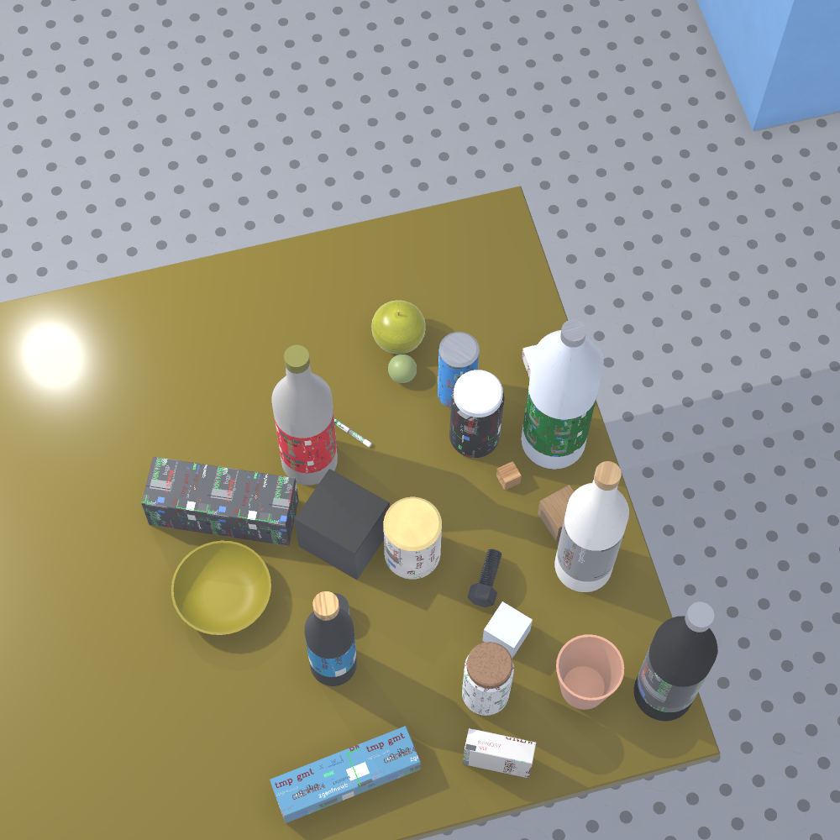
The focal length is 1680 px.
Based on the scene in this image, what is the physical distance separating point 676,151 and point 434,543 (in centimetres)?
139.8

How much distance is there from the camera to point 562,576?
7.198 feet

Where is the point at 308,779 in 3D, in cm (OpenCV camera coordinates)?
(-13.6, 43.9, 205.6)

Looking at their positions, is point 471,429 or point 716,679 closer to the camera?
point 471,429

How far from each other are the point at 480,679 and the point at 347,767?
20.3cm

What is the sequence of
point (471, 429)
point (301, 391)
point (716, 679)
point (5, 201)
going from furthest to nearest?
point (5, 201) → point (716, 679) → point (471, 429) → point (301, 391)

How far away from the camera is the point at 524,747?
80.31 inches

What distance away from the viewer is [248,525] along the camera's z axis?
85.94 inches

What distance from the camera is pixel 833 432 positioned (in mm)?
2995

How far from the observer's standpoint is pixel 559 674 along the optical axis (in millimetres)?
2067

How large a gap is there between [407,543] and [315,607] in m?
0.206

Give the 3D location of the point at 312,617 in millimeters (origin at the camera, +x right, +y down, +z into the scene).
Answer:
(-129, 236, 2011)

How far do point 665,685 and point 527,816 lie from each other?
77.1cm

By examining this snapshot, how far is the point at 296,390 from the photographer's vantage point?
2059 millimetres

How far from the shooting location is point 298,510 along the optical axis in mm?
2251

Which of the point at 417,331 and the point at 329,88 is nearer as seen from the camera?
the point at 417,331

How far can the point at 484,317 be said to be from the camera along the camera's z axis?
93.73 inches
